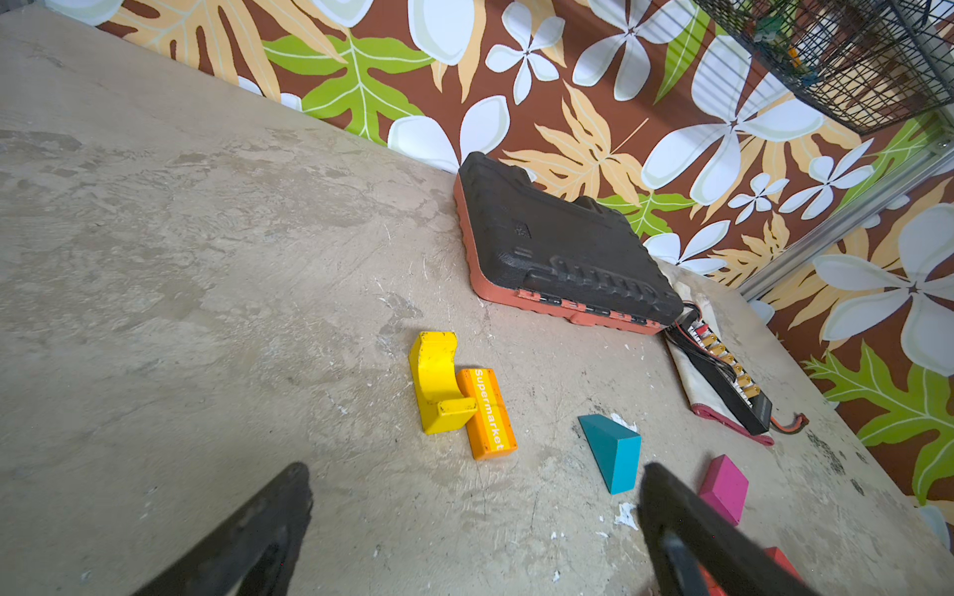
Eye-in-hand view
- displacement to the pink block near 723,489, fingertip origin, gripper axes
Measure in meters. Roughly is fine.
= 0.22 to the right / 0.19 down / 0.13 forward
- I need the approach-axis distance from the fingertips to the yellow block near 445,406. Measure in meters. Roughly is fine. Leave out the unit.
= 0.09
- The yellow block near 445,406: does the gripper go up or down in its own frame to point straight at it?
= down
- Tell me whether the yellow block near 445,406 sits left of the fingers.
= yep
